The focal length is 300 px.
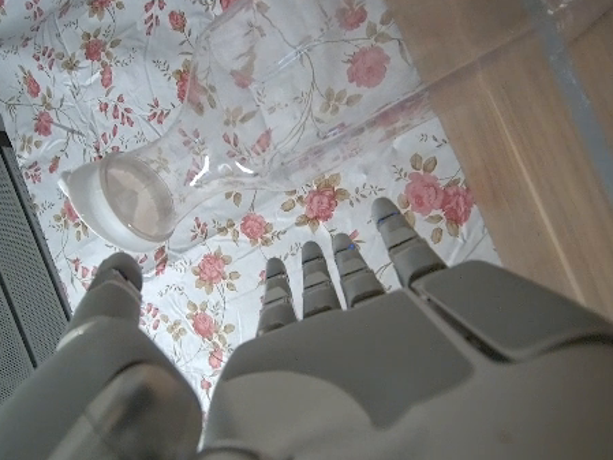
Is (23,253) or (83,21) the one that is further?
(23,253)

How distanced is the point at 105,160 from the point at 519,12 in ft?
0.98

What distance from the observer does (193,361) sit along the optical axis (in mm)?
589

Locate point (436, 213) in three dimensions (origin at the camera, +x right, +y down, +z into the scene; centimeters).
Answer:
(19.3, -2.2, 49.0)

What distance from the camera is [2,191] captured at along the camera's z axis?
1.22 metres

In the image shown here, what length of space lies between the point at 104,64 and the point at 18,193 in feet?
3.82

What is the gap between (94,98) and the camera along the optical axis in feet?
2.01

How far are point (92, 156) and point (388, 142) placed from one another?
0.62 m

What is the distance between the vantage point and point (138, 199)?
0.19m

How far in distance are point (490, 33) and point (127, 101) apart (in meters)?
0.62

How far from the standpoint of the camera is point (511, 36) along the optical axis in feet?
0.82

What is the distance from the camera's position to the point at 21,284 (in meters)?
1.15

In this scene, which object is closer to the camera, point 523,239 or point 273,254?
point 523,239

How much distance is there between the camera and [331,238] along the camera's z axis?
52.4 centimetres

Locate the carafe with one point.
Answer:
[249,108]

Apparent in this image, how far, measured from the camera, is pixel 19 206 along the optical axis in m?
1.26

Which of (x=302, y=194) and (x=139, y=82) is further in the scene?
(x=139, y=82)

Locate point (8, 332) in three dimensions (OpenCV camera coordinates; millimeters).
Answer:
(-1172, 370, 1053)
